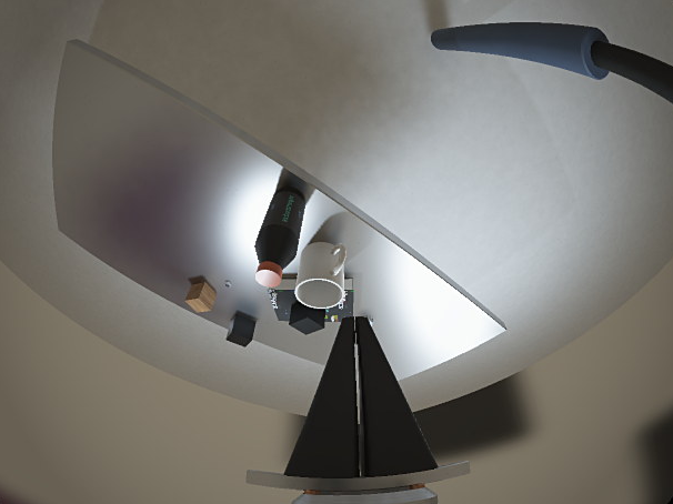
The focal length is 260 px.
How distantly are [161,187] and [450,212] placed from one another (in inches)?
51.47

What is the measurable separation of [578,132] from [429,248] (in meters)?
1.157

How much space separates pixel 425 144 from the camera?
41.70 inches

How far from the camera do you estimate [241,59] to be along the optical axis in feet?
2.626

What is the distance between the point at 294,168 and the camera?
1.253 ft

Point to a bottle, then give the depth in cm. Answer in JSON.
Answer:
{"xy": [279, 235], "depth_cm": 30.6}

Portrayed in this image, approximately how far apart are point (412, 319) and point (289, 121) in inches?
35.38

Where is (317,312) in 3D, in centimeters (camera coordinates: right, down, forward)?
(-3.9, 12.2, 51.7)

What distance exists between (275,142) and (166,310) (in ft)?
6.400

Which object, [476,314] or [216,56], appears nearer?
[476,314]

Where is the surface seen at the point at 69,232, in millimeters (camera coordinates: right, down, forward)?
(-727, -49, 447)

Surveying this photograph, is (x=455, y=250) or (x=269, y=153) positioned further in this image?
(x=455, y=250)

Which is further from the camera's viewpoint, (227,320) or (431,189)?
(431,189)

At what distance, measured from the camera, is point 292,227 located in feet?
1.080

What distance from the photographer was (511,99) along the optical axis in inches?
33.80

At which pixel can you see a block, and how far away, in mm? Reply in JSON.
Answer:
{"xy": [307, 318], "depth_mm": 486}

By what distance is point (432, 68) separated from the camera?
0.821 m

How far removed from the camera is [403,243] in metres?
0.491

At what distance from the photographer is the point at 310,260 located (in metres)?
0.435

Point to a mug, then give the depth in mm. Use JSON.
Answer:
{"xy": [321, 268], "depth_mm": 418}
